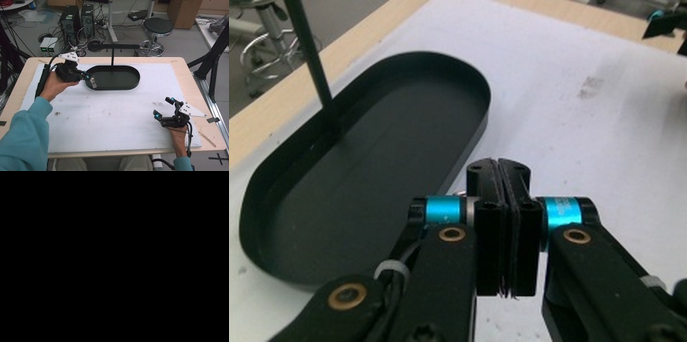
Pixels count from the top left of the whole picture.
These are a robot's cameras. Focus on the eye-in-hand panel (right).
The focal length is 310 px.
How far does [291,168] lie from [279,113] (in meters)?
0.107

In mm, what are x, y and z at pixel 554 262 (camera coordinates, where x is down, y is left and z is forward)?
(21, -22, 70)

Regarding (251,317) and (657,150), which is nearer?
(251,317)

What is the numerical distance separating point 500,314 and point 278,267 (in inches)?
7.19

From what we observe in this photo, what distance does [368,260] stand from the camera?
26.1cm

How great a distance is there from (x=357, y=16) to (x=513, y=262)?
1896 millimetres

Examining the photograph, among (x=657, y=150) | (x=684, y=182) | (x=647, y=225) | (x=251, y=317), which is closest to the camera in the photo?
(x=251, y=317)

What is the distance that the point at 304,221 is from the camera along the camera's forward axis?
11.02 inches

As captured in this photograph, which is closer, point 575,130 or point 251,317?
point 251,317

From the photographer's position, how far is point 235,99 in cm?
128.5

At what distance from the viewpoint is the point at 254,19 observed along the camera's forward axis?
154.8 cm

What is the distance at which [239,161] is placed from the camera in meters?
0.321

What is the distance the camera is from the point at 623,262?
0.061 metres

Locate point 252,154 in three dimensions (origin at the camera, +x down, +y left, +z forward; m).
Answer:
(-0.017, 0.214, 0.327)

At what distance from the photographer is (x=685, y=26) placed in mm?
330

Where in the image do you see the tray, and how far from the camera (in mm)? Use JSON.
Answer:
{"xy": [269, 177], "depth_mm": 288}

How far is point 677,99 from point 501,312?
0.366 meters

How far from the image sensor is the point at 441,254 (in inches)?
2.55
